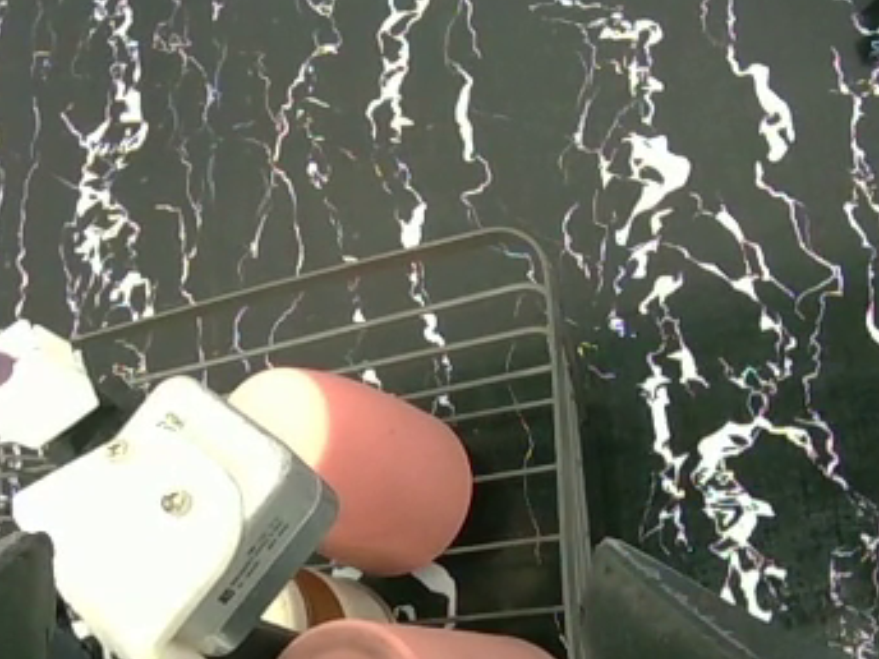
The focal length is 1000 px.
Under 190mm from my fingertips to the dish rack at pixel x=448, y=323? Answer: no
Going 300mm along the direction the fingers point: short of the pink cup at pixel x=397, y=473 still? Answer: no
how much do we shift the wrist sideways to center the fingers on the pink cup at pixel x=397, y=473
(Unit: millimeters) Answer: 33 right
